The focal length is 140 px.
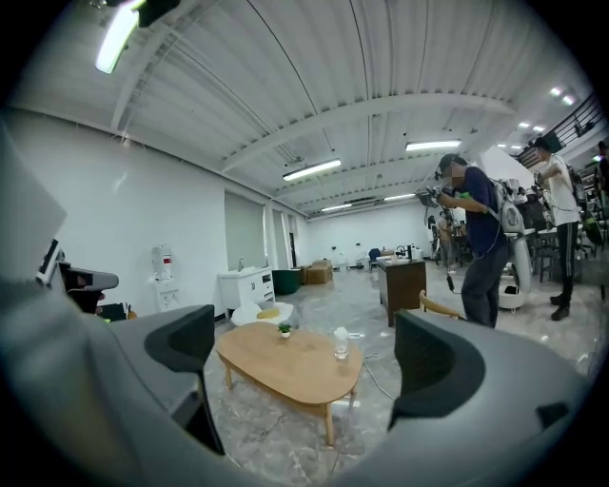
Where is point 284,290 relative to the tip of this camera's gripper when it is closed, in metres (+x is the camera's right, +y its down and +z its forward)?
(-0.480, 1.204, 3.295)

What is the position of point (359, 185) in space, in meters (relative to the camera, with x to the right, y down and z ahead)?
(1.696, -1.678, 4.150)

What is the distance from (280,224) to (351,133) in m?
3.322

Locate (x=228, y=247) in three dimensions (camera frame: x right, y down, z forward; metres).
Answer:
(-1.525, 0.162, 2.680)

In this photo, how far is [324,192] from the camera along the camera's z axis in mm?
4385

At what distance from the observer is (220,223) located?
2451 millimetres

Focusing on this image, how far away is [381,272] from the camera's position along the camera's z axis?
6.171ft

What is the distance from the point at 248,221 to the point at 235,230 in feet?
1.781

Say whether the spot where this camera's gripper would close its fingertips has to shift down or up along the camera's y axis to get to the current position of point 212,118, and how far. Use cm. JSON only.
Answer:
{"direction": "up", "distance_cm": 165.8}

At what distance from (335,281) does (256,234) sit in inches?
106.78

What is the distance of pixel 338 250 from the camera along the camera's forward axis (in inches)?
190.68

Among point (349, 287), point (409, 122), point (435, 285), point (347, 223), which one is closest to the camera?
point (409, 122)

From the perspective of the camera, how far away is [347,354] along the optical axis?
63.4cm

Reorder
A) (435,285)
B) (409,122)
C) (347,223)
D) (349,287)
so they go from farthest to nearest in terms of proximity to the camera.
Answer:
(347,223), (349,287), (435,285), (409,122)

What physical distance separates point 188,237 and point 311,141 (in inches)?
100.18

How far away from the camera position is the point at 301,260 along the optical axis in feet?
15.896

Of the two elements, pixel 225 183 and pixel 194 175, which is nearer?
pixel 194 175

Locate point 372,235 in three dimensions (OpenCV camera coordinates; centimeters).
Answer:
(228.8, -14.6, 456.5)

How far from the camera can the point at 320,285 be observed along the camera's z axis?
12.933ft

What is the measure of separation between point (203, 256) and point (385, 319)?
112.44 inches

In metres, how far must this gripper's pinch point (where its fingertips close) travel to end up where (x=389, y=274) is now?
1.692

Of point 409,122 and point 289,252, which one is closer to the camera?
point 409,122

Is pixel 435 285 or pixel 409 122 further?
pixel 435 285

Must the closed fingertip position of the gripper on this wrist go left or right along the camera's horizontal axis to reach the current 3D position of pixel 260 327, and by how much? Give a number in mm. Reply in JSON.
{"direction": "left", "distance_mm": 358}

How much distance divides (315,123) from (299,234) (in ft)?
11.792

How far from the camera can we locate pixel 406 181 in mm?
3858

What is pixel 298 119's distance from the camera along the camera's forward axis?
5.522 feet
